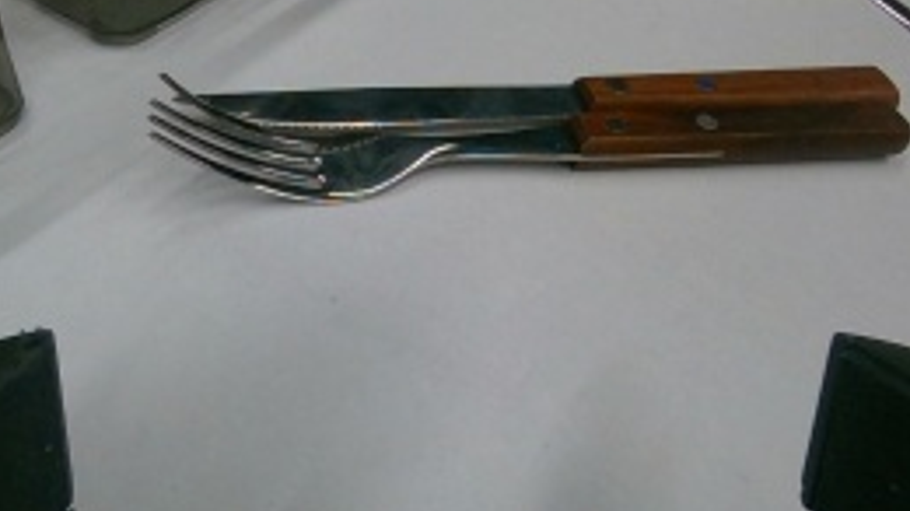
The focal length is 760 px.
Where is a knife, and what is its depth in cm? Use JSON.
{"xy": [407, 110], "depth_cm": 19.8}
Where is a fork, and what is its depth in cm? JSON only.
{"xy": [299, 169], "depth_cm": 18.5}
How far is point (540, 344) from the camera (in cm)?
16.4
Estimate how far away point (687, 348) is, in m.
0.167
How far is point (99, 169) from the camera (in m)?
0.184
